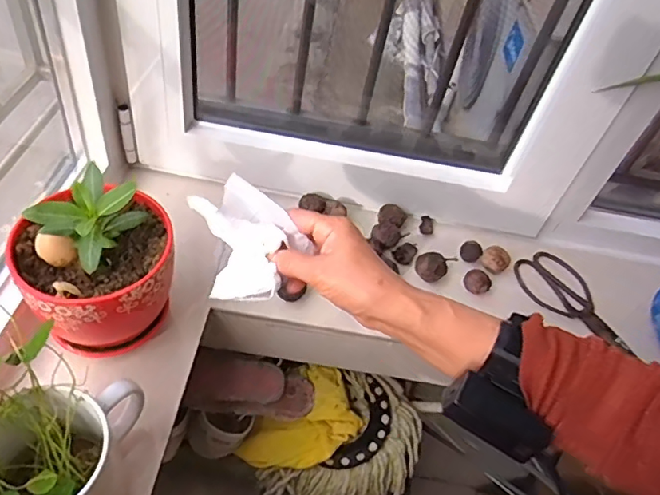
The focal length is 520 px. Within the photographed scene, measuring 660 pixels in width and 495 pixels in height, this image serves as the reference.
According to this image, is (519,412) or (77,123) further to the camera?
(77,123)

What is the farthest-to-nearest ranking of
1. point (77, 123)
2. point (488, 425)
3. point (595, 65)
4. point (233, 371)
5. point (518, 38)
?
point (518, 38) > point (233, 371) > point (77, 123) > point (595, 65) > point (488, 425)

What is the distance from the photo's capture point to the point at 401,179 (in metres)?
0.69

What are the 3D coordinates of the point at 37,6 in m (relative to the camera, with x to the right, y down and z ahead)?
(-0.309, -0.254, 0.520)

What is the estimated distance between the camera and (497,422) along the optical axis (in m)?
0.37

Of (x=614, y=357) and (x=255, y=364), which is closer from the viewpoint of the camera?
(x=614, y=357)

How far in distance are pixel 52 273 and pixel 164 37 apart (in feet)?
0.96

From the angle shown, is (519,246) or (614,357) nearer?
(614,357)

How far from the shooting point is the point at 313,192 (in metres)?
0.73

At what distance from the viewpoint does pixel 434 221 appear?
0.74m

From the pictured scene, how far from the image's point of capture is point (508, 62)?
1.50 m

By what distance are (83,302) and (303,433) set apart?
0.42 metres

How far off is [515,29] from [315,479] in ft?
4.45

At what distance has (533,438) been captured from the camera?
1.213ft

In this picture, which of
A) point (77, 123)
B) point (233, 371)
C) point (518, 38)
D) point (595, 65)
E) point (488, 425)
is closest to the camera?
point (488, 425)

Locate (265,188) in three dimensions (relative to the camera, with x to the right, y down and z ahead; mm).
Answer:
(-92, -85, 733)

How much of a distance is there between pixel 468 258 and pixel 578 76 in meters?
0.25

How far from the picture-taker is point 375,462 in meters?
0.75

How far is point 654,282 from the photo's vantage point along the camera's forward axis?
75.9 cm

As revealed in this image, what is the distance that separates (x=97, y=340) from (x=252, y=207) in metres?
0.21

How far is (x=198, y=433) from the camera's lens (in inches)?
27.68

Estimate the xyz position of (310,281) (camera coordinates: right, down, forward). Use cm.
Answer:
(-1.6, 2.6, 41.0)

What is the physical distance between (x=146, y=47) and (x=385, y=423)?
0.59m
